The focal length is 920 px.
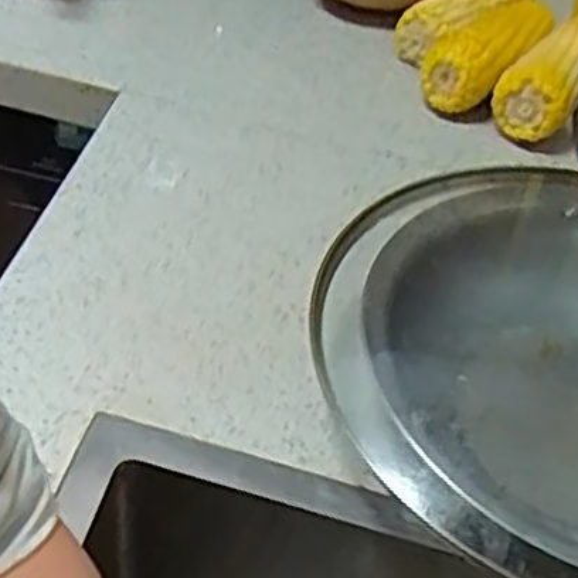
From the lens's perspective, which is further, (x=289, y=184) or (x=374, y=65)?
(x=374, y=65)

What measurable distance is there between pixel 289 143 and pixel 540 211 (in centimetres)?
23.8

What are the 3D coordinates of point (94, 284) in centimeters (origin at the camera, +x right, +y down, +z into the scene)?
(-13.0, -0.3, 60.3)

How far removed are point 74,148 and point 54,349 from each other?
0.36 meters

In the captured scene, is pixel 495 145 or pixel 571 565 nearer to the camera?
pixel 571 565

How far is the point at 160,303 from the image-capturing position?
60.3cm

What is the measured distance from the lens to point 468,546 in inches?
16.76

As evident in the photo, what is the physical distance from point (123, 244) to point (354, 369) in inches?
7.25

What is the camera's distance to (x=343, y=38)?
0.90 meters

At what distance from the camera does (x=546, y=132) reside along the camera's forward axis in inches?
30.04

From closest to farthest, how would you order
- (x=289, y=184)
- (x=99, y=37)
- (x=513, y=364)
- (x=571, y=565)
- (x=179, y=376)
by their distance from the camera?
(x=571, y=565)
(x=179, y=376)
(x=513, y=364)
(x=289, y=184)
(x=99, y=37)

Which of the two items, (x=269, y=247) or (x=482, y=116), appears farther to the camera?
(x=482, y=116)

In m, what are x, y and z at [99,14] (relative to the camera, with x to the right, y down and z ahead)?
(-0.179, -0.259, 0.869)

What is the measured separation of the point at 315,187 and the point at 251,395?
228 mm

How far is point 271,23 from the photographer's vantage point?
3.081 feet

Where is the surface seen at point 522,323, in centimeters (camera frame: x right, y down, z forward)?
(15.1, 2.3, 61.9)

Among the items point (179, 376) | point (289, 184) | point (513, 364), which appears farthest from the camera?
point (289, 184)

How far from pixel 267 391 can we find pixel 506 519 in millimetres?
169

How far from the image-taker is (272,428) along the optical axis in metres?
0.54

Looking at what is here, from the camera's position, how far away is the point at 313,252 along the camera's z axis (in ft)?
2.19

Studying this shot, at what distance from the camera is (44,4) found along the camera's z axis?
867mm

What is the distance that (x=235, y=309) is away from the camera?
61.0 cm

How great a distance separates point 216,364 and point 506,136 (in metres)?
0.36
